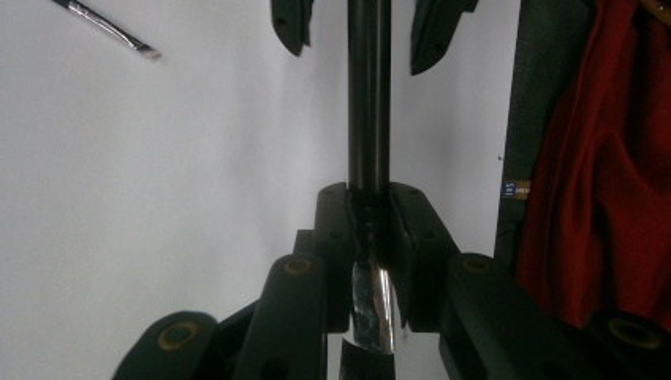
(1) What is the depth value of point <562, 165>?
A) 22.2 cm
B) 47.3 cm
C) 101.0 cm
Solution: A) 22.2 cm
(2) the camera and the black brush handle at <367, 95> less than 20 cm apart?
A) No
B) Yes
Solution: B) Yes
(3) Seen from the camera, which is farther off, point <380, 206> or point <521, 41>?
A) point <521, 41>
B) point <380, 206>
Solution: A) point <521, 41>
(4) Of point <424, 209> and point <542, 231>, is the latter farther from the camera?
A) No
B) Yes
Solution: B) Yes
(5) What's the z-distance of point <428, 309> from the camera?
A) 13.4 cm
B) 7.3 cm
Solution: B) 7.3 cm
(6) distance from camera to point <38, 179>?
A) 6.5 cm
B) 13.9 cm
C) 3.0 cm
Solution: B) 13.9 cm
(7) How much is the distance from the black brush handle at <367, 95> to point <542, 231>?
A) 20.1 cm
B) 9.3 cm
C) 4.3 cm
Solution: A) 20.1 cm
